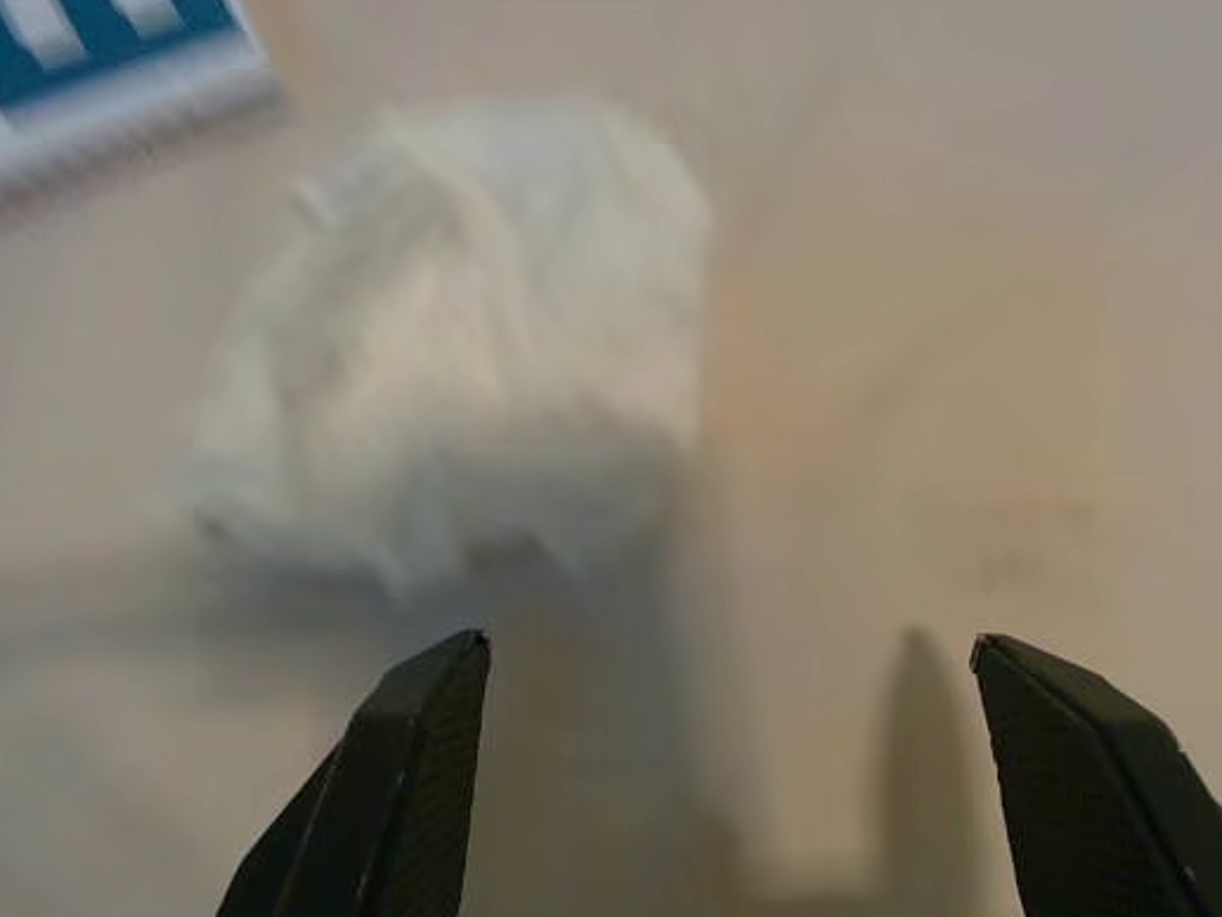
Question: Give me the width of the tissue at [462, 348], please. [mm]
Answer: 62 mm wide.

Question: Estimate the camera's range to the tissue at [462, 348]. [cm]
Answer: Around 12.5 cm.

